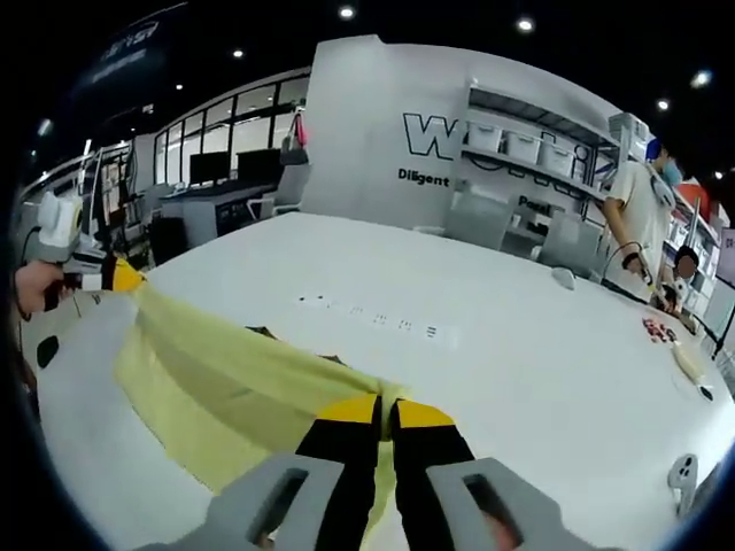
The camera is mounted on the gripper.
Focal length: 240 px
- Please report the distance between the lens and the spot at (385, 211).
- Its depth is about 253.2 centimetres.
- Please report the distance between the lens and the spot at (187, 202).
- Its depth is about 164.4 centimetres.
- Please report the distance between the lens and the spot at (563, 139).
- Its depth is about 163.3 centimetres.
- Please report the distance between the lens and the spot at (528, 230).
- Its depth is about 174.6 centimetres.
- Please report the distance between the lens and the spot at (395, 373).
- Its depth is about 29.1 centimetres.
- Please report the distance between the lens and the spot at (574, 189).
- Its depth is about 180.9 centimetres.
